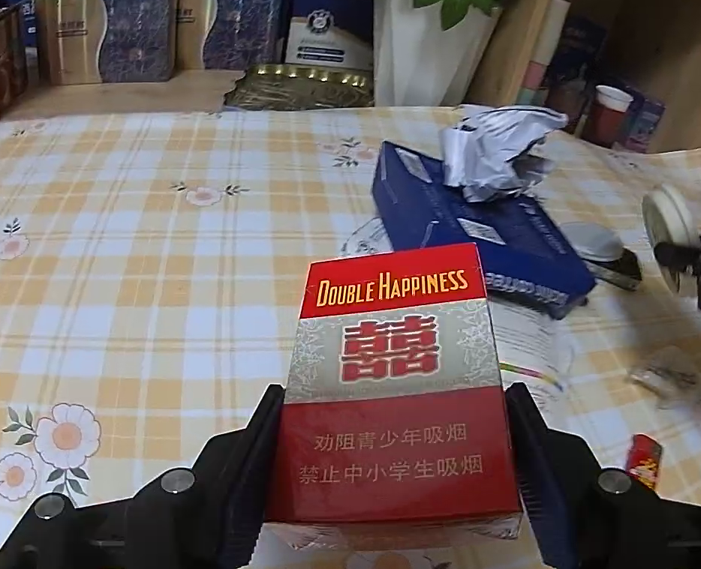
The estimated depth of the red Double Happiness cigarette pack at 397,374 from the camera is 0.11 m.
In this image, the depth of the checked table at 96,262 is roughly 0.29 m.
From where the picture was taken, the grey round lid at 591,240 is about 0.37 m away.
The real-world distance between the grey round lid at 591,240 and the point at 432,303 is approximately 0.32 m.
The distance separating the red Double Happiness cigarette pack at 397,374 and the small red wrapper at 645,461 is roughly 0.22 m.
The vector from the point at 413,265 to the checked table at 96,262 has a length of 0.25 m.
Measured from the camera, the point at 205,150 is 0.42 m away.
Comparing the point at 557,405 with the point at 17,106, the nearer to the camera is the point at 557,405.
